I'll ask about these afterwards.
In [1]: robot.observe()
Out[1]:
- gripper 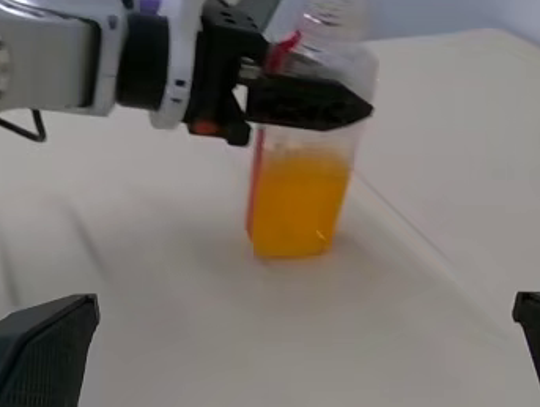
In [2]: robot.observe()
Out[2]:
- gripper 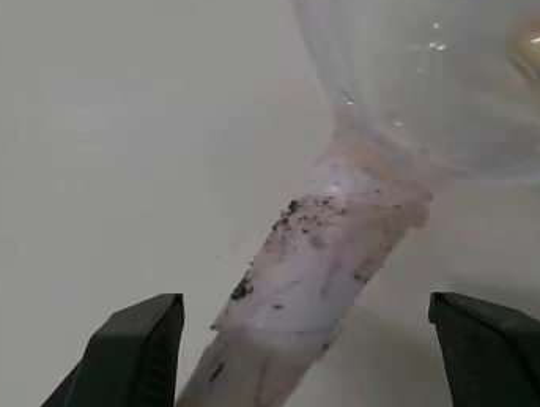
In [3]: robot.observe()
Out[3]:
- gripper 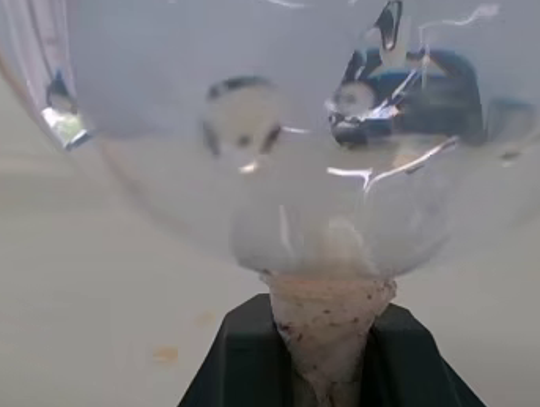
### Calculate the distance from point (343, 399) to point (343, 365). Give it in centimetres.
0.4 cm

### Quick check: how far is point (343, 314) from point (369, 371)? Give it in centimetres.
0.8 cm

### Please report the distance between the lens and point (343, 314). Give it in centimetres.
7.4 cm

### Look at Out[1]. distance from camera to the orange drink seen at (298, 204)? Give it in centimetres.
37.3 cm

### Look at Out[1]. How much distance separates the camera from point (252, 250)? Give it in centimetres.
40.1 cm

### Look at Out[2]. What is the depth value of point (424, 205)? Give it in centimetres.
10.2 cm

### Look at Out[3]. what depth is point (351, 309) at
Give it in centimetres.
7.3 cm

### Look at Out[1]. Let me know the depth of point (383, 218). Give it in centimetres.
44.4 cm

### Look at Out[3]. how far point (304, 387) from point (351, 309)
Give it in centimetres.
1.1 cm

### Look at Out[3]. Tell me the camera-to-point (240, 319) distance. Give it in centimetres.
8.4 cm

